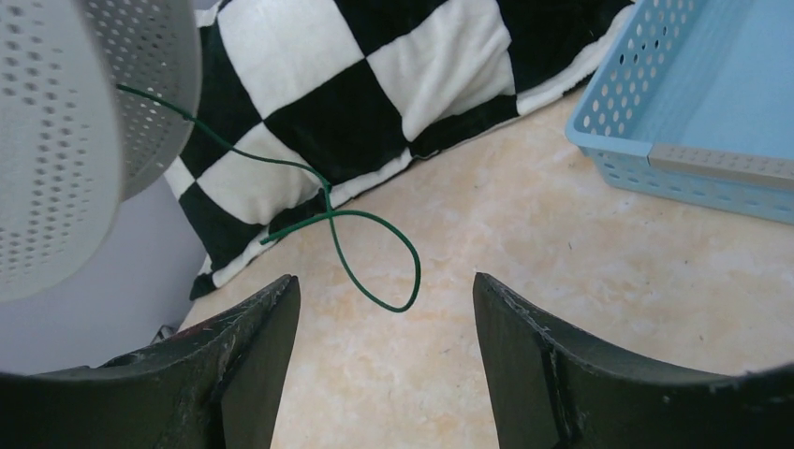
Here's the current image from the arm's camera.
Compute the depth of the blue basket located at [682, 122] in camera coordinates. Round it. ~33cm
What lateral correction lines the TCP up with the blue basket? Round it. Right by 24cm
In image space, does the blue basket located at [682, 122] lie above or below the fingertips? Above
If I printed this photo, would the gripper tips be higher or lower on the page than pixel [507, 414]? Higher
